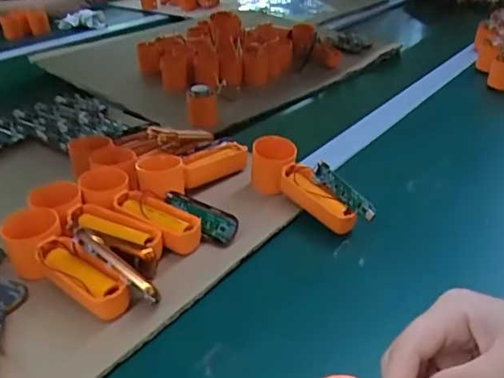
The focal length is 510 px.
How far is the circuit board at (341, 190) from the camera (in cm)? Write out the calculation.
Endpoints: (316, 167), (373, 218)
Physical size ≈ 7.1 cm
Size in the image = √((373 - 316)² + (218 - 167)²) = 76 px
Depth = focal length × physical size / size in the image = 510 × 7.1 / 76 = 47.6 cm
